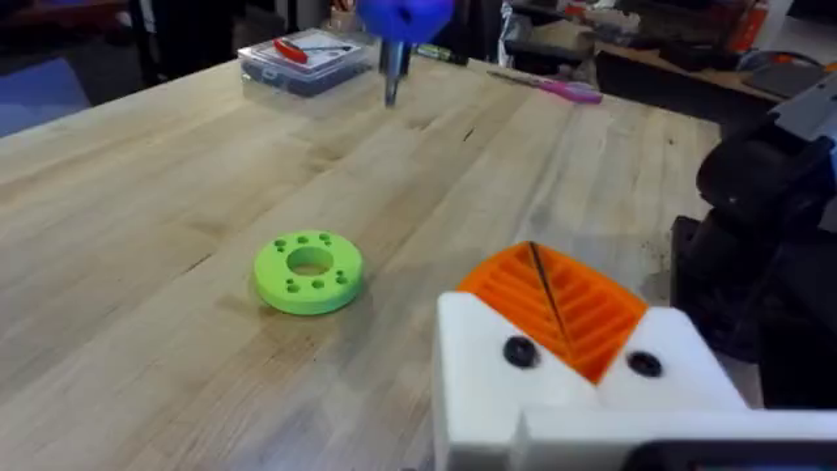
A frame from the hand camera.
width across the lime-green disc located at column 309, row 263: 8.4 cm
